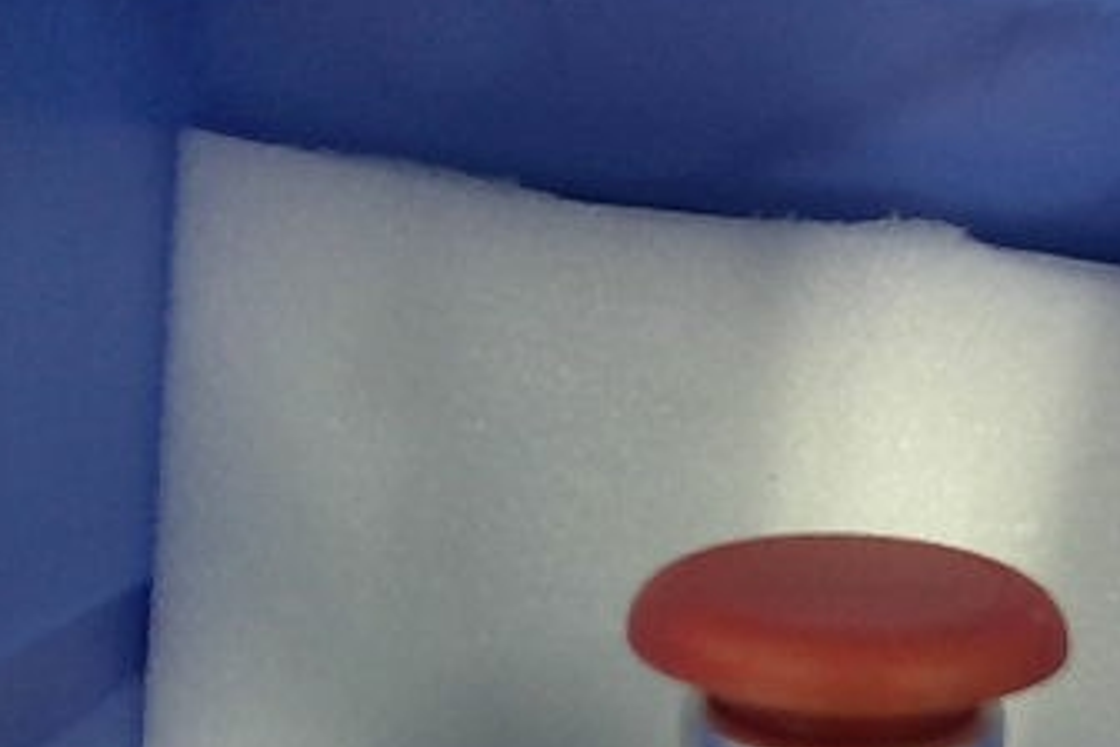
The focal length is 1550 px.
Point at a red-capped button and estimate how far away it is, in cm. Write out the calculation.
Position in the image: (828, 641)
Edge pixels: (635, 646), (1065, 634)
Apparent size = √((1065 - 635)² + (646 - 634)²) = 430 px
True size ≈ 3.9 cm
Depth = focal length · true size / apparent size = 1550 · 3.9 / 430 = 14.1 cm
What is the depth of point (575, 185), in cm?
18.1
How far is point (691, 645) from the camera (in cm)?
13.9
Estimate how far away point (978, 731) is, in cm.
14.0
